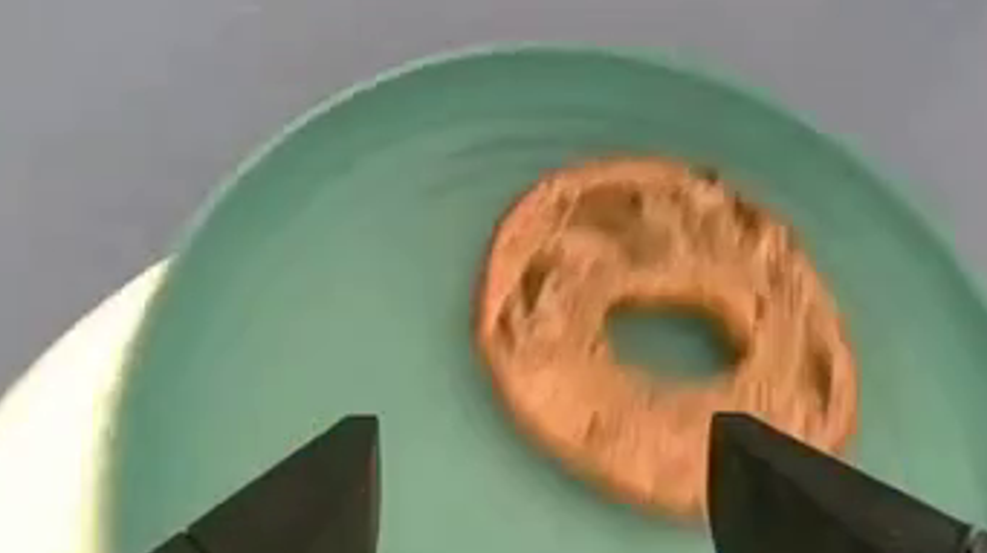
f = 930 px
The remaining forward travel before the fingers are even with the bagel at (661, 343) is 14.9 centimeters.
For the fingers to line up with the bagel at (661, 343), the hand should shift 5.1 centimeters to the right.
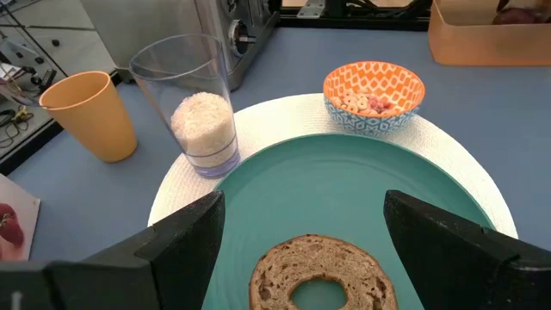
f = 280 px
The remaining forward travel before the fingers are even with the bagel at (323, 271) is 8.3 centimeters.
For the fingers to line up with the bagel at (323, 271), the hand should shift 2.6 centimeters to the right.
